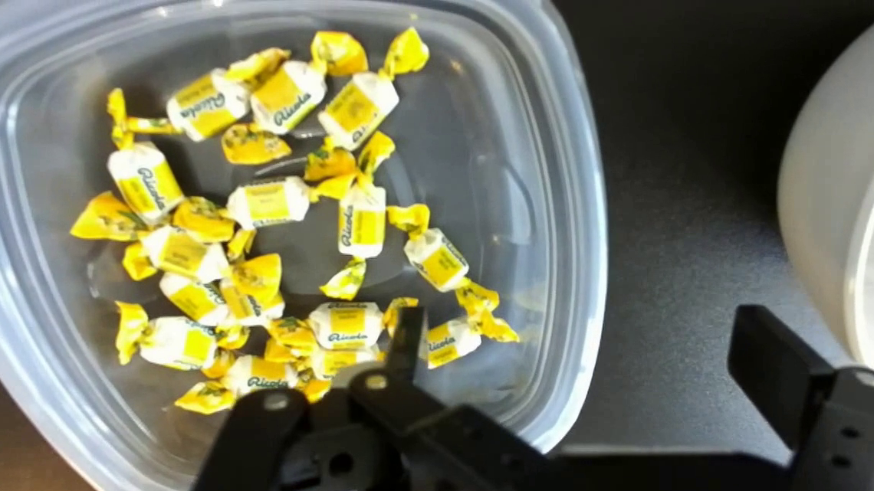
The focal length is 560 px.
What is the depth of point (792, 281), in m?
0.248
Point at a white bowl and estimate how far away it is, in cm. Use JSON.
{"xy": [835, 176], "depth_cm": 16.4}
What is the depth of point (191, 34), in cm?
16.0
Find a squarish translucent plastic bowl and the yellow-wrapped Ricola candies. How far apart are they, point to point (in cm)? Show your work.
Squarish translucent plastic bowl: at (581, 223), depth ≈ 16.8 cm
Yellow-wrapped Ricola candies: at (268, 201), depth ≈ 18.5 cm
Gap in the image plane ≈ 10.0 cm
Depth gap = 18.5 - 16.8 = 1.7 cm
Total distance = sqrt(gap in the image plane^2 + depth gap^2) = sqrt(10.0^2 + 1.7^2) = 10.1 cm
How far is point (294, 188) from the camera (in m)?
0.185
